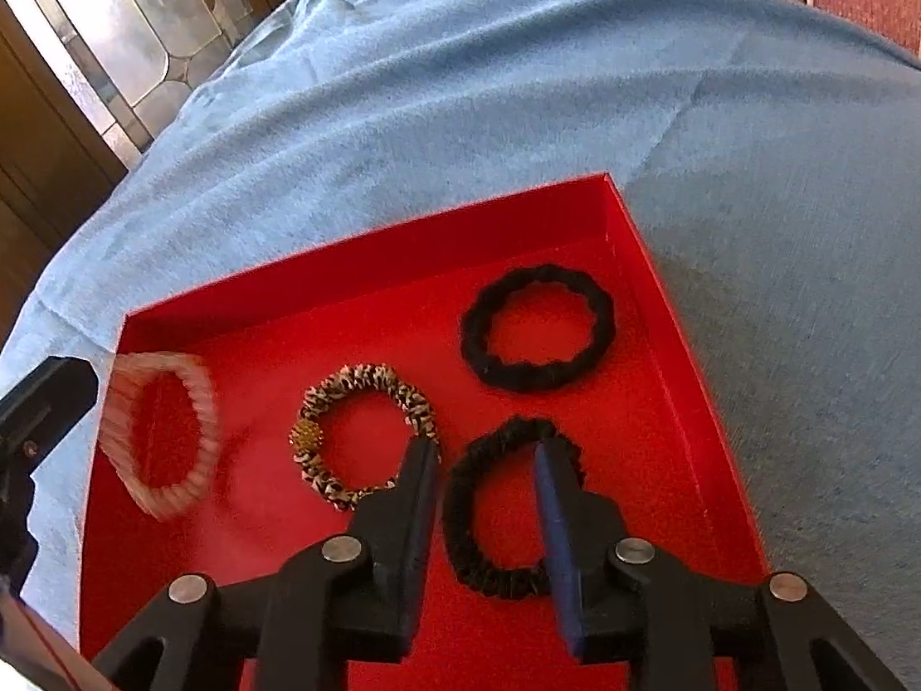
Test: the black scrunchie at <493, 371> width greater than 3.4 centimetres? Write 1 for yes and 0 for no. 1
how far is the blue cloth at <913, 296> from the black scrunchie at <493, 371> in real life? About 18.9 centimetres.
